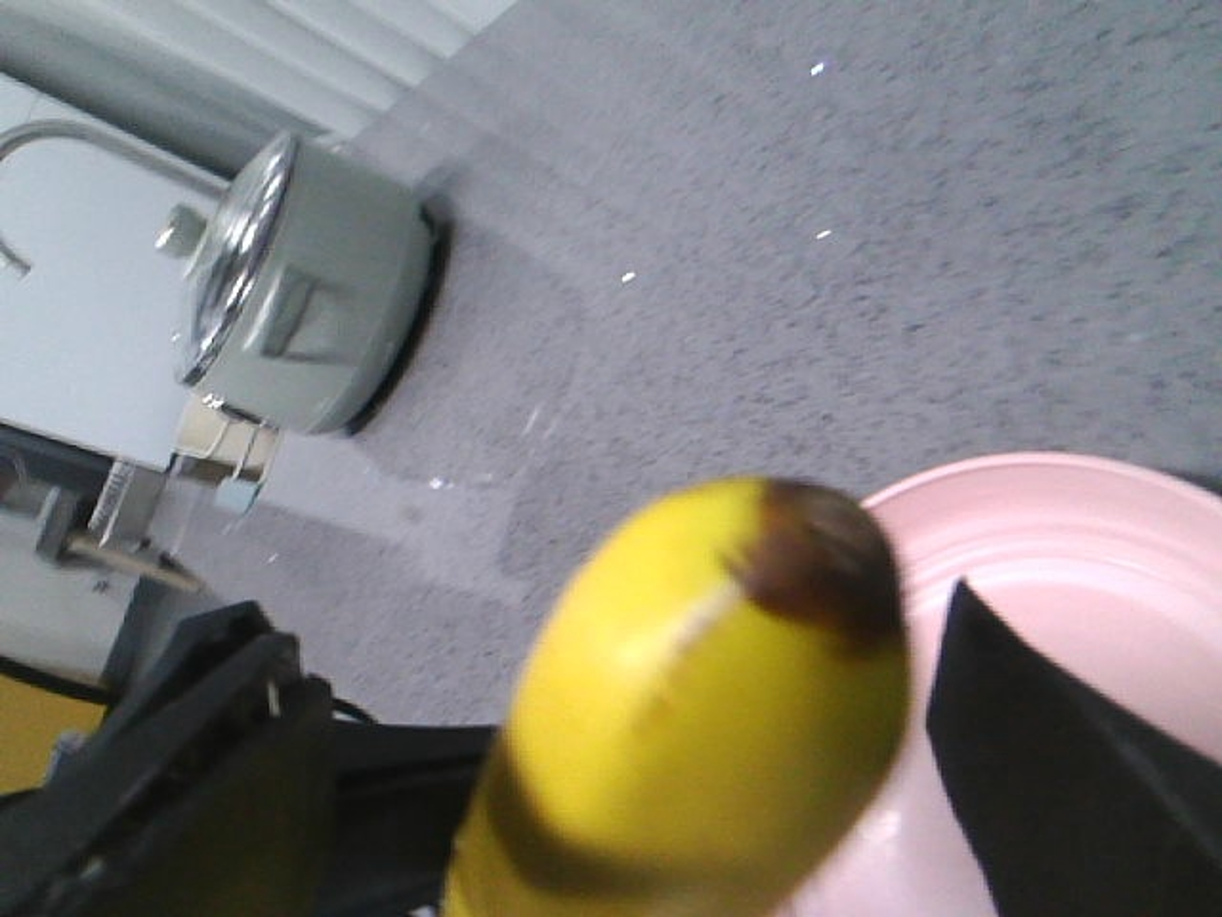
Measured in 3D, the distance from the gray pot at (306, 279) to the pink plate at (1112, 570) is 63.1 cm.
